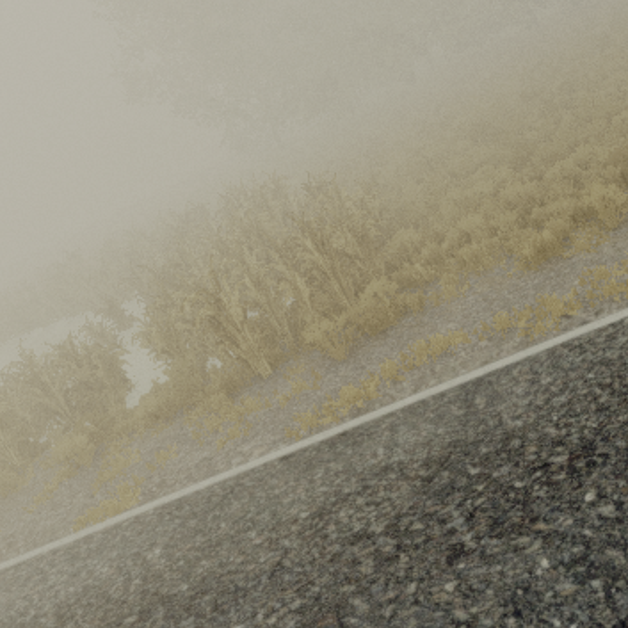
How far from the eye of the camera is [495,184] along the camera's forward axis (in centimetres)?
1076

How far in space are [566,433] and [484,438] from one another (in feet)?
2.36

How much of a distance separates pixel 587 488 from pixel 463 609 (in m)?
1.18

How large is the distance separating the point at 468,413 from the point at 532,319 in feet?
6.02

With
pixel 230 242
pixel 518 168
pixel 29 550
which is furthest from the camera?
pixel 230 242

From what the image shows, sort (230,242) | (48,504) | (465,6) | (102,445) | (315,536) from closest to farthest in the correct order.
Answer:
(315,536)
(48,504)
(102,445)
(230,242)
(465,6)

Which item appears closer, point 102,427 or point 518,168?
point 102,427

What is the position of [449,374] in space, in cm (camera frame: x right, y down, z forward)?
(155, 67, 641)

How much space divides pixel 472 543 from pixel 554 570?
631 mm

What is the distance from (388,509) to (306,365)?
390 centimetres

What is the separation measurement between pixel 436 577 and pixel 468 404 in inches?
74.2

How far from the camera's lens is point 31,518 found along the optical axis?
8809mm

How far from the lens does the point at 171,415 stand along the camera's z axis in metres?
9.43

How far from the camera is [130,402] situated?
39.9 ft

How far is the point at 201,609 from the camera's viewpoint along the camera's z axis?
500 centimetres

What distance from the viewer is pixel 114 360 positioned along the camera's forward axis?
11542 mm

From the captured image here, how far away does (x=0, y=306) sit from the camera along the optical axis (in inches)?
1085

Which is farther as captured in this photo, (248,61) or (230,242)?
(248,61)

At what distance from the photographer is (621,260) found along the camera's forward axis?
21.1 ft

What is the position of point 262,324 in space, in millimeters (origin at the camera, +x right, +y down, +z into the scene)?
(-809, 137, 9586)

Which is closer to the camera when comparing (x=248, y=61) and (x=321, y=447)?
(x=321, y=447)

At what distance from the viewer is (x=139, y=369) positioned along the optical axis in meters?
14.8

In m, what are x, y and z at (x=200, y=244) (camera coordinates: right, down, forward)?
(-3.05, -1.96, 15.90)
